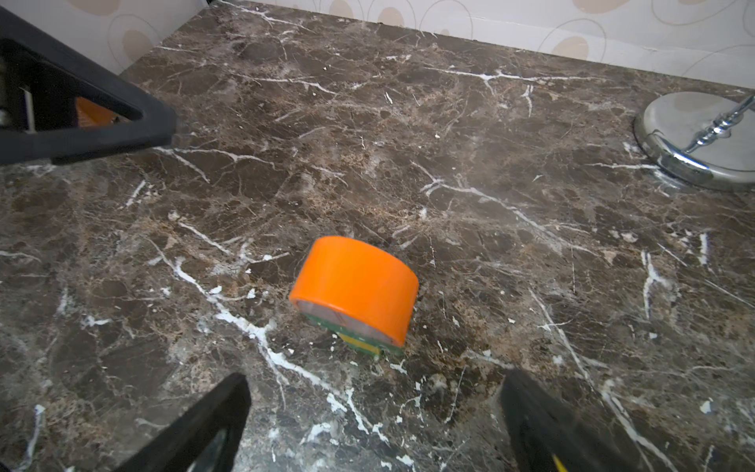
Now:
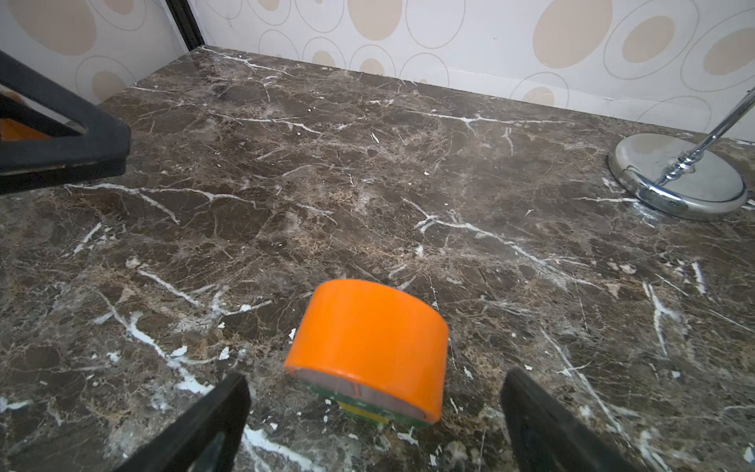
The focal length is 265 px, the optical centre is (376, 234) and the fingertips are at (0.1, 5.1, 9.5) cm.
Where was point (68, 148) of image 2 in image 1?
[133, 130]
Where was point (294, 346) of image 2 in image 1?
[296, 284]
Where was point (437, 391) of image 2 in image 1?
[403, 324]
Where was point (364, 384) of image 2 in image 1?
[345, 314]
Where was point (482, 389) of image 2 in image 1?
[466, 335]
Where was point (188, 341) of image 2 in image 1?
[222, 282]
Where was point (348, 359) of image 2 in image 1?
[334, 295]
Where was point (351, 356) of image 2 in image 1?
[336, 298]
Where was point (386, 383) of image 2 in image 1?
[360, 317]
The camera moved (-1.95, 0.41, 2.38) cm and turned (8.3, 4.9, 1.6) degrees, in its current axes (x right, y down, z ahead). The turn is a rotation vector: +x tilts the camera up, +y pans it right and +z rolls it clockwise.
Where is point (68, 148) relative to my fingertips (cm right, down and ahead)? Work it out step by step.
Match in image 1: (133, 130)
Lens distortion: small, but non-square pixels can throw off triangulation
Depth by eye ≈ 11.4 cm
Right of the camera ≈ -13.3 cm
Down from the camera ≈ -3.5 cm
From the fingertips = (right, down, depth) - fingertips = (-13.3, -3.5, 11.4) - (0.1, 5.1, 9.5) = (-13.4, -8.6, 1.9) cm
Between the fingers? no
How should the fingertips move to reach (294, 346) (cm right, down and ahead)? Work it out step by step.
Match in image 1: (296, 284)
Lens distortion: small
With the camera's turn undone = (296, 284) rotated by (-8.3, -4.9, -1.6) degrees = (269, 330)
Parallax in x = 269 - 294 = -25 px
Pixels from centre = 269 - 376 = -107 px
Depth = (focal length × move right - pixels from centre × move ahead) / parallax = (265 × (-1.95) - (-107) × 2.38) / (-25) = (-516.75 - (-254.66)) / (-25) = -262.09 / (-25) = 10.5 cm
Right of the camera ≈ -3.2 cm
Down from the camera ≈ 4.1 cm
From the fingertips = (right, down, depth) - fingertips = (-3.2, 4.1, 10.5) - (0.1, 5.1, 9.5) = (-3.3, -1.0, 1.0) cm
Between the fingers? maybe
